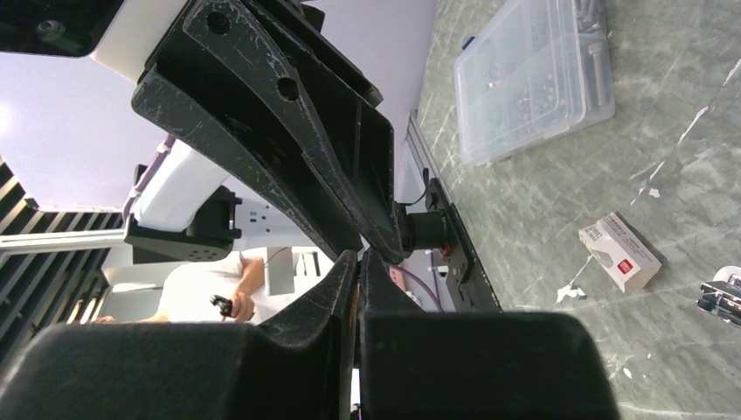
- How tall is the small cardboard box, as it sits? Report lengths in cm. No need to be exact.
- About 2 centimeters.
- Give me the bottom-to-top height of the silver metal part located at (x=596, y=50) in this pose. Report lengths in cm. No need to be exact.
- About 2 centimeters.
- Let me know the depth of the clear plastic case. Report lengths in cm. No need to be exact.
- About 32 centimeters.
